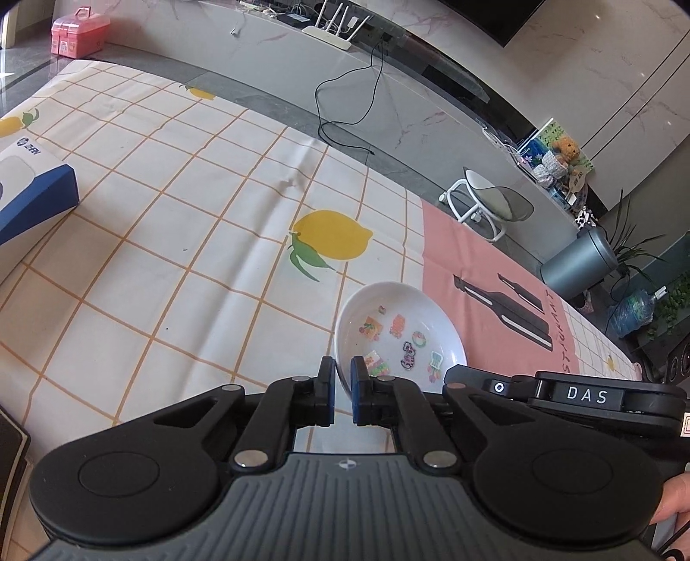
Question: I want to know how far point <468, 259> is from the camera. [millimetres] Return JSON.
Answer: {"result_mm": 331}

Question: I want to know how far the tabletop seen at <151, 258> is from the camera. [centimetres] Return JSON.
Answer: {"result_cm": 16.9}

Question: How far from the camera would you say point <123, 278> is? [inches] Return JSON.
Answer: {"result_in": 6.1}

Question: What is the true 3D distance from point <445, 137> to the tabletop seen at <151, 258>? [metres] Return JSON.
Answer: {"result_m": 1.290}

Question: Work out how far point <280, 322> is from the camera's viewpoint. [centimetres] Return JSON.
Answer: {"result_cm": 19.1}

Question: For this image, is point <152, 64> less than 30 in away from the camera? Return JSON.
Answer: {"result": false}

